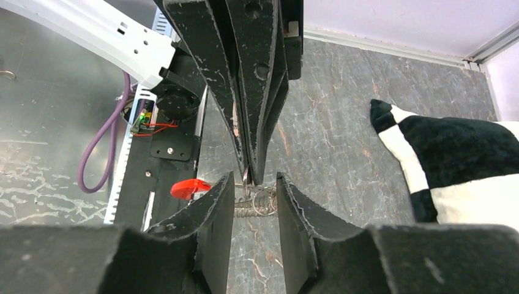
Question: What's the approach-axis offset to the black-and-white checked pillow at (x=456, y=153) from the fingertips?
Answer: 19.1cm

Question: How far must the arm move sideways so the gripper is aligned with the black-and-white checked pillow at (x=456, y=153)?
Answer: 33.7cm right

